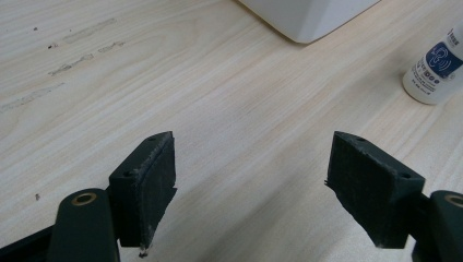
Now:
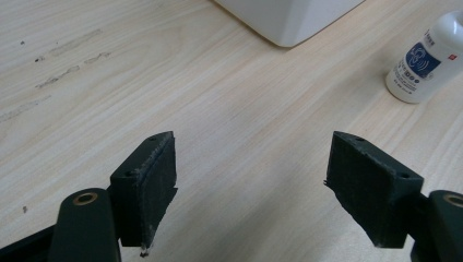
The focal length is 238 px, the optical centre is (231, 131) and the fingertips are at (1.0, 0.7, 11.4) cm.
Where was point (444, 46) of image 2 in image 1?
out of view
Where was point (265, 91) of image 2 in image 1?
[281, 86]
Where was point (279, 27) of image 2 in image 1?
[297, 23]
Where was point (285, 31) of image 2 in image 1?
[303, 27]
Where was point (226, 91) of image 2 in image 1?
[242, 85]
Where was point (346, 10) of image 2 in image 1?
[364, 8]
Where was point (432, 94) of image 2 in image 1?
[450, 96]
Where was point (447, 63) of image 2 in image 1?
out of view
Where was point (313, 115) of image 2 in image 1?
[330, 112]
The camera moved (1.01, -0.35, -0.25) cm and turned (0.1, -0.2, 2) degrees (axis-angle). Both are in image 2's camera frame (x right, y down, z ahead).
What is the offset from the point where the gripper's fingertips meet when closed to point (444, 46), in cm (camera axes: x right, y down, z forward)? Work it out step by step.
Match in image 1: out of view, so can't triangulate
Depth: about 13.0 cm
Right of the camera = (x - centre x) * depth / focal length = (444 - 231) * 13.0 / 238 = 11.6 cm
Down from the camera = (y - centre y) * depth / focal length = (46 - 131) * 13.0 / 238 = -4.6 cm
Offset = (right, down, depth) - fingertips = (11.6, -4.6, 13.0) - (1.0, 0.7, 11.4) = (10.6, -5.3, 1.6) cm
Would the fingertips close on that exact spot? no
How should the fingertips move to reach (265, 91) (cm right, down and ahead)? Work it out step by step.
Match in image 1: (281, 86)
Lens distortion: small
Without the rotation = (281, 86) rotated by (-0.1, 0.2, -2) degrees = (280, 85)
Shift in x = 280 - 265 = 15 px
Pixels from centre = 280 - 231 = 49 px
Depth = (focal length * move right - pixels from centre * move ahead) / shift = (238 * 1.01 - 49 * (-0.25)) / 15 = (240.38 - (-12.25)) / 15 = 252.63 / 15 = 16.8 cm
Right of the camera = (x - centre x) * depth / focal length = (265 - 231) * 16.8 / 238 = 2.4 cm
Down from the camera = (y - centre y) * depth / focal length = (91 - 131) * 16.8 / 238 = -2.8 cm
Offset = (right, down, depth) - fingertips = (2.4, -2.8, 16.8) - (1.0, 0.7, 11.4) = (1.4, -3.5, 5.4) cm
Would the fingertips close on that exact spot? no
